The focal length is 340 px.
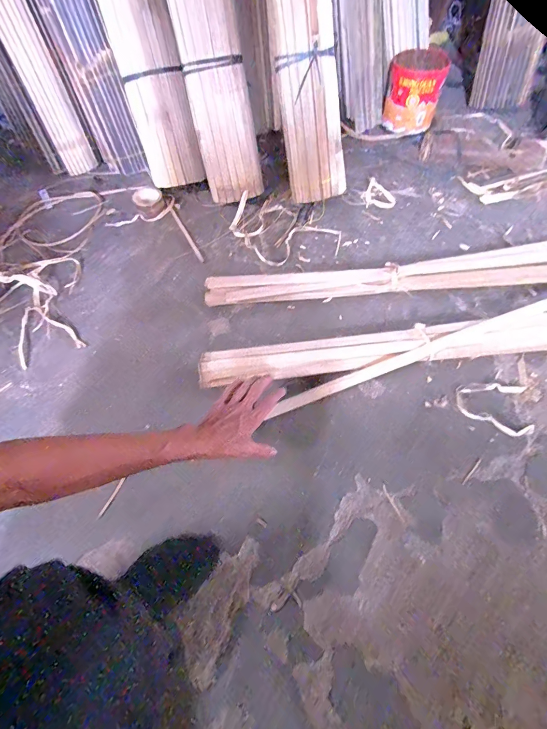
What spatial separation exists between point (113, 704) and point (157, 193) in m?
0.98

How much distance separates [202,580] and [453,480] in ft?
1.38

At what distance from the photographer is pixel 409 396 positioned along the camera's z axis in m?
0.62

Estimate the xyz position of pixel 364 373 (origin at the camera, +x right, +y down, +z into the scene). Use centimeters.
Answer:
(16.6, 1.7, 62.4)

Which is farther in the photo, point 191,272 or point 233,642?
point 191,272

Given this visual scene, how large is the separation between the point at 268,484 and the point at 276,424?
0.326 ft

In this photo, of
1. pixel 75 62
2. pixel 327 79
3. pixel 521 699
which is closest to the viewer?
pixel 521 699

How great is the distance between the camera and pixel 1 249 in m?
0.87

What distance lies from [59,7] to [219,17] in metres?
0.38

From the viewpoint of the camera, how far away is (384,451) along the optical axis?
0.58m

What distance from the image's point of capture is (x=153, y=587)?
50.1 centimetres

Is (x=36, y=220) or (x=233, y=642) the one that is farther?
(x=36, y=220)

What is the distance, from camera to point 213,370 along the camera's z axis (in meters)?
0.63

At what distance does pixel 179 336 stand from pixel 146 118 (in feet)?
1.75

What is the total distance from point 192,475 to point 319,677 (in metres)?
0.33

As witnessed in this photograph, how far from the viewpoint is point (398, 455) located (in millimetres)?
577

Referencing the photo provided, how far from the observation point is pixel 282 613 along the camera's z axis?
1.594 ft

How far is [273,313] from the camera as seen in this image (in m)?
0.71

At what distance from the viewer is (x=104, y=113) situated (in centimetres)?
88.6

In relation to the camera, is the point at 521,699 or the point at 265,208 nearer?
the point at 521,699

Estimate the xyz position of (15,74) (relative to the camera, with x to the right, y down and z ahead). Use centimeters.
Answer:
(-64.0, -72.1, 84.8)

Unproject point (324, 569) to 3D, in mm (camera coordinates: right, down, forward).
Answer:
(76, 303, 504)

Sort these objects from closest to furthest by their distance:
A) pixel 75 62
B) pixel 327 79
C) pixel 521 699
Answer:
pixel 521 699 < pixel 327 79 < pixel 75 62
